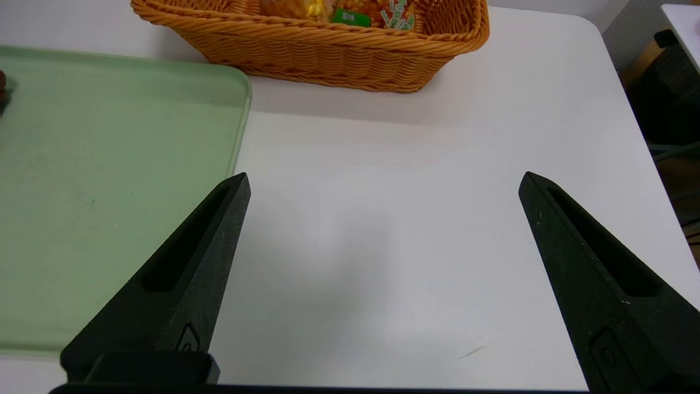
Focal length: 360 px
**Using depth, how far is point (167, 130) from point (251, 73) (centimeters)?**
10.0cm

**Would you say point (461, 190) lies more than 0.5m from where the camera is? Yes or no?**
No

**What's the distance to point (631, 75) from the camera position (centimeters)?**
143.8cm

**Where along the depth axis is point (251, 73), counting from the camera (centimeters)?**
35.8cm

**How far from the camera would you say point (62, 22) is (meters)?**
0.382m

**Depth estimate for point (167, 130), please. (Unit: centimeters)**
32.2cm

